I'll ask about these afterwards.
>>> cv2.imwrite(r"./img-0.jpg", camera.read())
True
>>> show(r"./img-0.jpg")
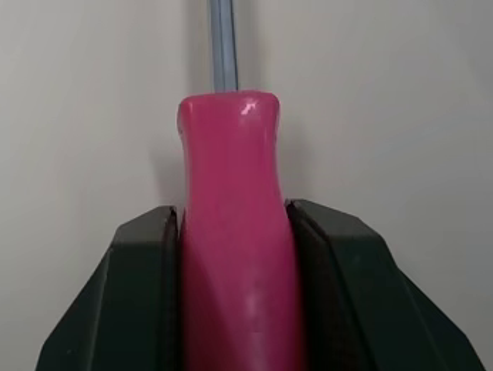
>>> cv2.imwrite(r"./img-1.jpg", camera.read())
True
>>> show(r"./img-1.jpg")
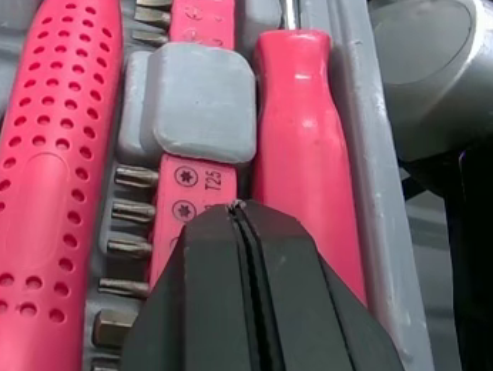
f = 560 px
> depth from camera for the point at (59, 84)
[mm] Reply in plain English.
The camera is 103 mm from the point at (59, 84).
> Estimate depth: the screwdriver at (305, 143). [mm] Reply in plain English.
Maybe 113 mm.
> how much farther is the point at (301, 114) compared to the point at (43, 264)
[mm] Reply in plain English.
31 mm farther.
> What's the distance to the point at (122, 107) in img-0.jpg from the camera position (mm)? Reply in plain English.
It's about 115 mm away.
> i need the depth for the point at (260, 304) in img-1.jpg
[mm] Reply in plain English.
Maybe 67 mm.
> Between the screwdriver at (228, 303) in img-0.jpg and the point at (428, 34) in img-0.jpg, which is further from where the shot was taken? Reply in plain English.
The point at (428, 34) in img-0.jpg, by depth.
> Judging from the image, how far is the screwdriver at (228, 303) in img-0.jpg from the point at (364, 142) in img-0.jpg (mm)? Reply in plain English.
Approximately 50 mm.
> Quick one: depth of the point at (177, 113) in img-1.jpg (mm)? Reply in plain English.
It's roughly 108 mm from the lens.
